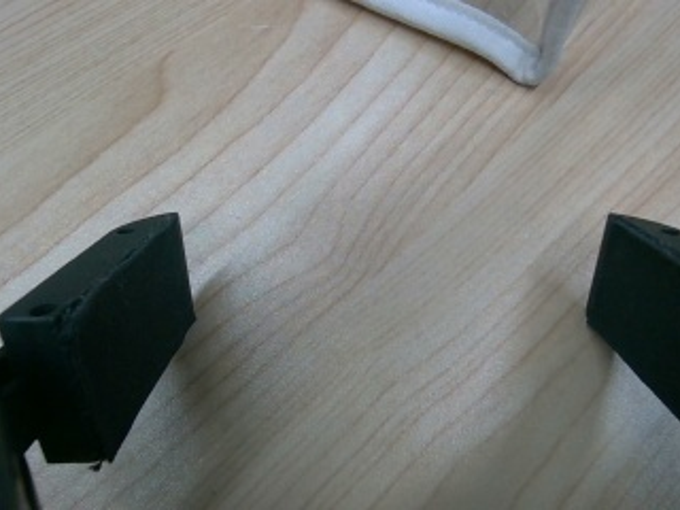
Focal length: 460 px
Query: Pixel [270, 109] — depth?
a. 2.6in
b. 4.7in
c. 1.4in
Result: b
Query: Roughly how far is pixel [83, 358] from pixel [222, 194] in the actual scene?
a. 1.2in
b. 2.2in
Result: b
Query: How far away from the viewer does pixel [222, 194] sit?
a. 7.5in
b. 1.4in
c. 4.4in
d. 2.5in
Result: c
